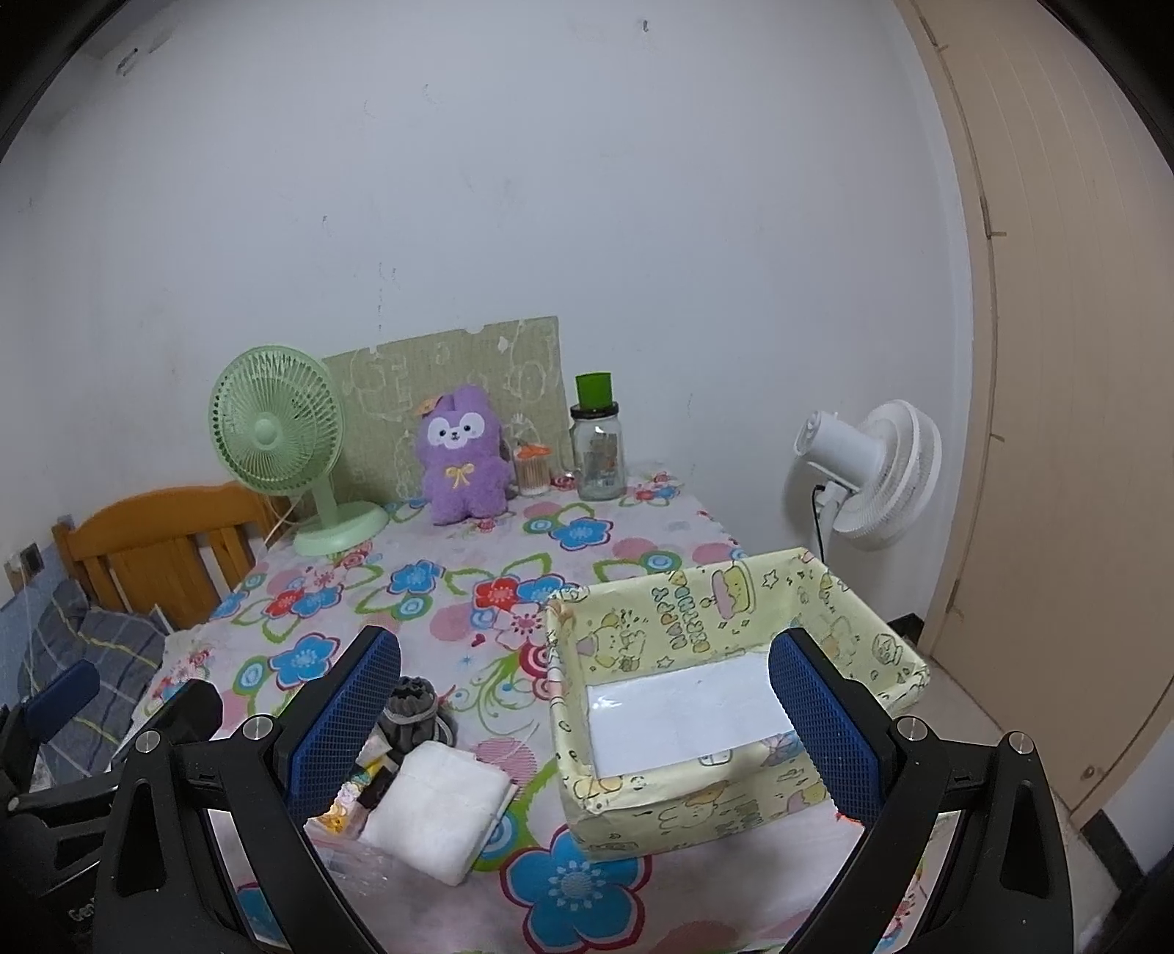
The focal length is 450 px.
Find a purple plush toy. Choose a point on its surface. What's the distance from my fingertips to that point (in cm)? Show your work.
Where the fingertips would meet: pixel (586, 628), depth: about 12.9 cm
Purple plush toy: pixel (458, 445), depth: about 66.1 cm
Forward = object depth - fingertip depth = 66.1 - 12.9 = 53.2 cm
Right of the fingertips: about -18.8 cm
Down from the fingertips: about -12.3 cm
Distance = sqrt(forward^2 + right^2 + down^2) = sqrt(53.2^2 + (-18.8)^2 + (-12.3)^2) = 57.7 cm
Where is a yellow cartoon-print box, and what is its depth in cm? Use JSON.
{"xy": [679, 621], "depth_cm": 30.9}
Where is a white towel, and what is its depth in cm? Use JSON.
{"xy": [446, 800], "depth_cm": 22.4}
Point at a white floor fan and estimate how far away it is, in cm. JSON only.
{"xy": [882, 465], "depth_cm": 66.4}
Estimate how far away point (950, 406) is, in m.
0.871
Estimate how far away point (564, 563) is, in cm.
52.6
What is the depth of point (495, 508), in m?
0.674
